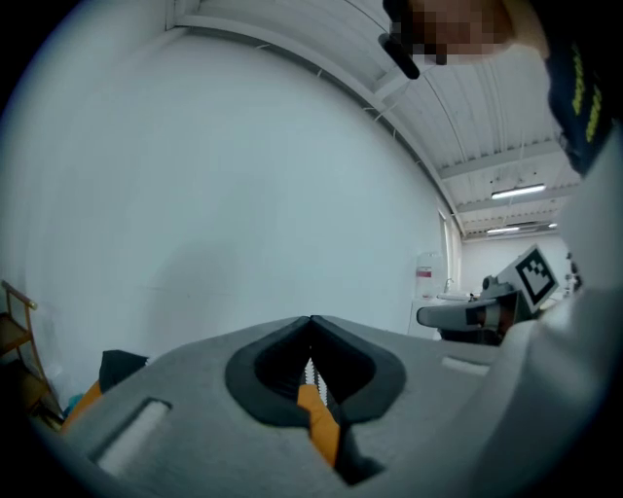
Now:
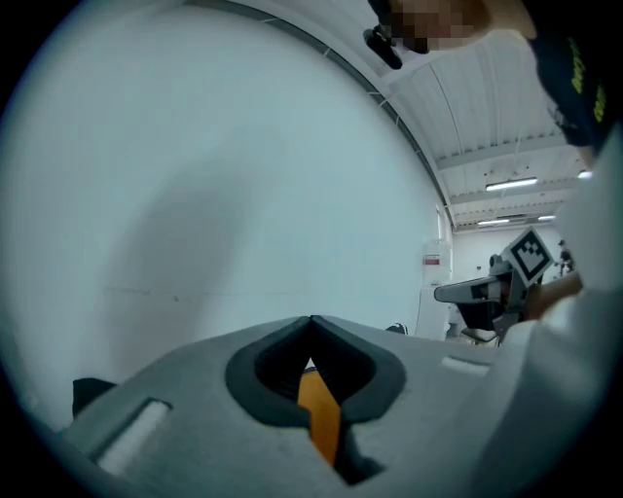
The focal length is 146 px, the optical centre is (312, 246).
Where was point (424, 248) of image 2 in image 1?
[418, 260]
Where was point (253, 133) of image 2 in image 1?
[241, 175]
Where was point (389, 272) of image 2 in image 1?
[369, 285]
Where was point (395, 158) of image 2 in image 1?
[387, 173]
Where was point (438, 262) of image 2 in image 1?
[430, 274]
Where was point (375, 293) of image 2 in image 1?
[351, 303]
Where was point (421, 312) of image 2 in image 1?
[412, 323]
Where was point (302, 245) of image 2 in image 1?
[278, 262]
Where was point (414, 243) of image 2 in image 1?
[404, 256]
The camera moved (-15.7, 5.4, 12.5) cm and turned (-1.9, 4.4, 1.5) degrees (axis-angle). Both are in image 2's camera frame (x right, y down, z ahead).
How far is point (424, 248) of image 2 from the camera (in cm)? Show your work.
In image 1: (418, 260)
Lens distortion: too large to triangulate
Depth ≈ 130.9 cm
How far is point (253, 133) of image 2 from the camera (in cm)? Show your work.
In image 1: (241, 175)
Lens distortion: too large to triangulate
Depth ≈ 38.2 cm
